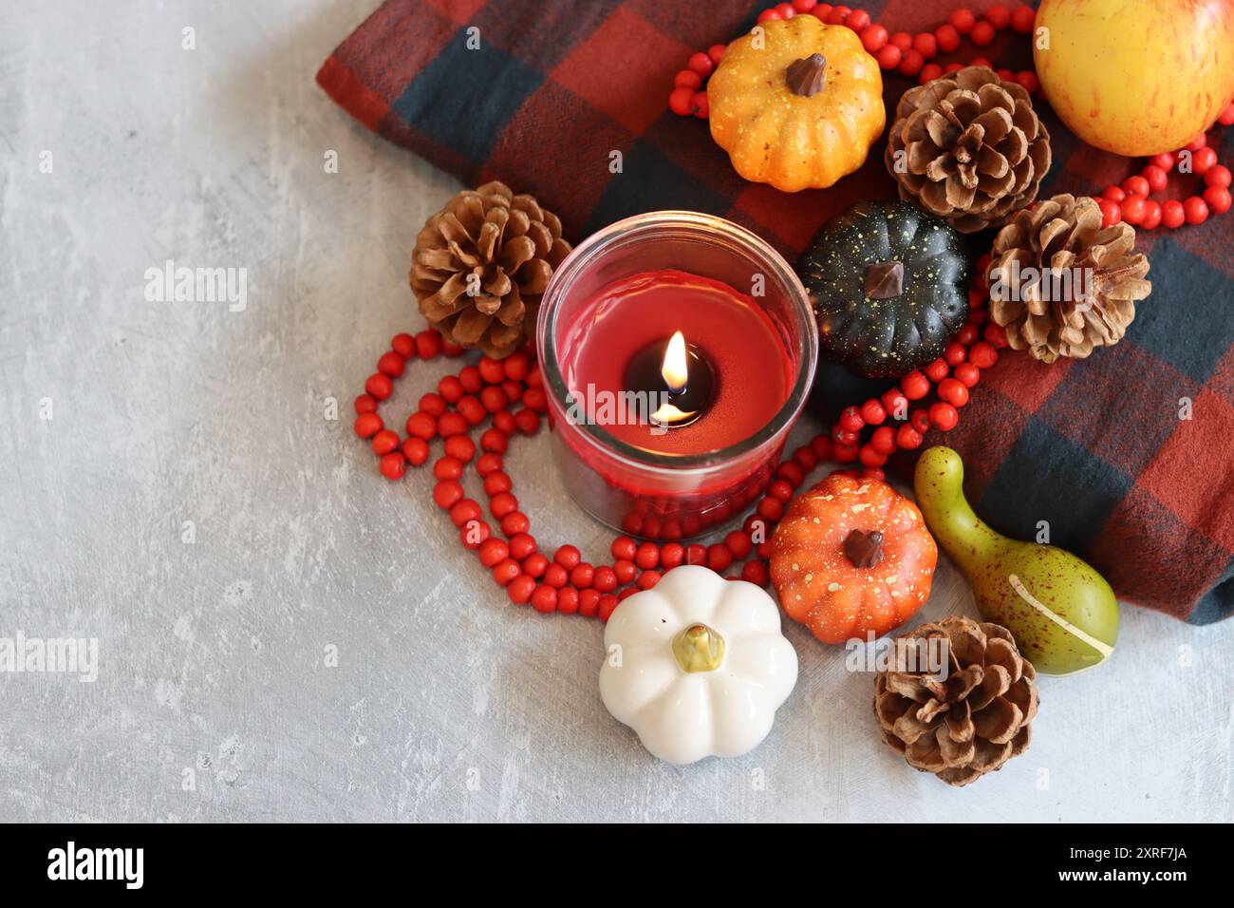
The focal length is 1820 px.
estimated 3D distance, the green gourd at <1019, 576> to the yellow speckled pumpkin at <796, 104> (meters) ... 0.163
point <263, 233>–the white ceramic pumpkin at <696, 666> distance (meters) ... 0.220
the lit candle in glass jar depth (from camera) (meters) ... 0.554
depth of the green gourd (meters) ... 0.566
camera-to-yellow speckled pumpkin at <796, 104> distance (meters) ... 0.567
